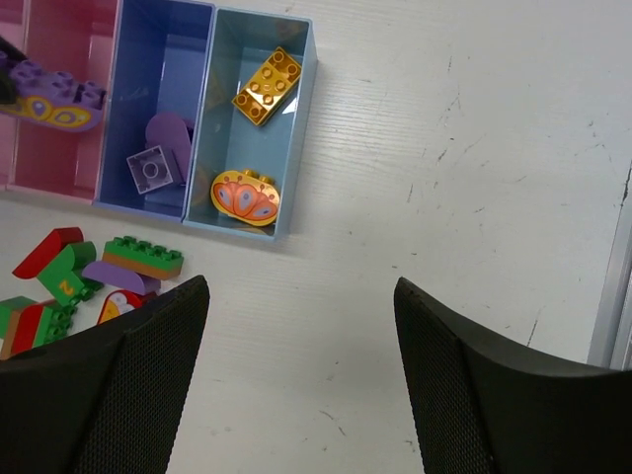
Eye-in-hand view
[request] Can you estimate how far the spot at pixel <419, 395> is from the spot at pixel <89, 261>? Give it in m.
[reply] approx 0.368 m
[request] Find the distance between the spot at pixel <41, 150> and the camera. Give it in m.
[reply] About 0.334 m from the camera.
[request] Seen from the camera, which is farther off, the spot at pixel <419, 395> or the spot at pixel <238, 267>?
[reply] The spot at pixel <238, 267>, I'd say.
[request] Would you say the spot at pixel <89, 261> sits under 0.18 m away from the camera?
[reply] no
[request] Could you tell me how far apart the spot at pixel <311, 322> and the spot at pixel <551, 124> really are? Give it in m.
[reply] roughly 0.285 m
